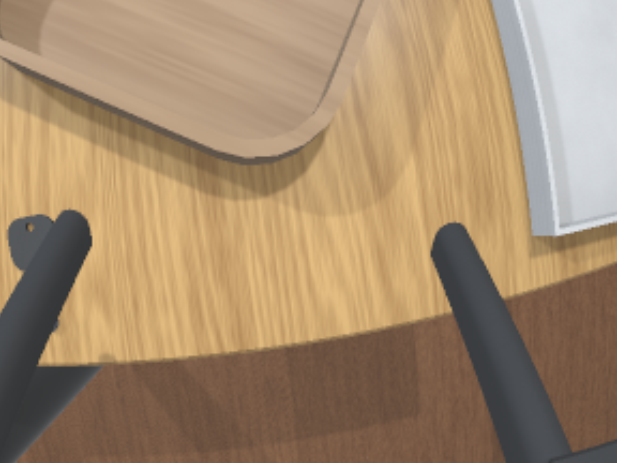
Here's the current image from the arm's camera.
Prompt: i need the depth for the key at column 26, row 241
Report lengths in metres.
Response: approx. 0.182 m

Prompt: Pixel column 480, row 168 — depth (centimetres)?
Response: approx. 21.5 cm

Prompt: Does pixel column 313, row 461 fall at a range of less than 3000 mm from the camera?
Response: yep

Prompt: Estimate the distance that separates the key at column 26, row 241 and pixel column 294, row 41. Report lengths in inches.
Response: approx. 5.9 in

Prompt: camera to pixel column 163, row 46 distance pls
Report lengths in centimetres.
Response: approx. 18.8 cm

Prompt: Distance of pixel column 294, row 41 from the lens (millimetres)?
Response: approx. 197 mm

